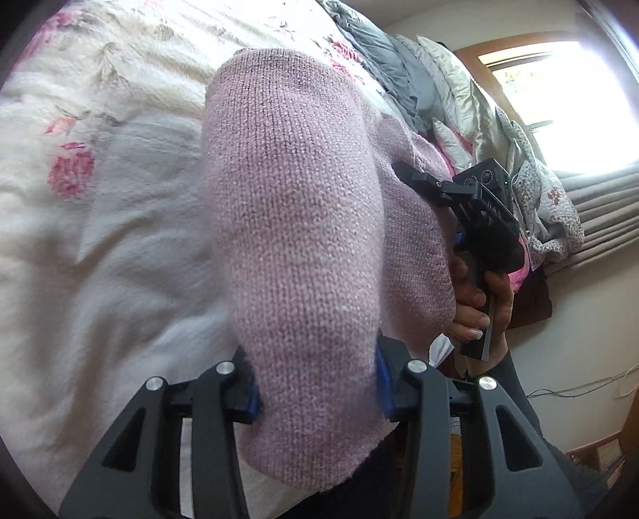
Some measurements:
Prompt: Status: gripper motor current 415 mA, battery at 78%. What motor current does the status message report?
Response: 415 mA

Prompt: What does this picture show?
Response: Black gripper jaws hold a pink knitted item over a bed, while a person's hand works a second black gripper on the other side.

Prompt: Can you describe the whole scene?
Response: A pink knitted item is held up by black grippers above a bed with a pale, floral-patterned cover. A person's hand grips one of the devices on the right. Behind it are piled bedding, a bright window with a curtain, and a pale wall with a cable along it.

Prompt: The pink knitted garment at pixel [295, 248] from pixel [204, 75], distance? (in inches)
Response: The distance is about 9.7 inches.

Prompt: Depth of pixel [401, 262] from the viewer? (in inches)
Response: Around 6.2 inches.

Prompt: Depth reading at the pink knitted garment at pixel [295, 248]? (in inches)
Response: Estimated at 3.2 inches.

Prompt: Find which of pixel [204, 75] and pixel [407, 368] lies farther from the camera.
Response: The farther one is pixel [204, 75].

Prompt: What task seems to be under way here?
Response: Handling or folding laundry

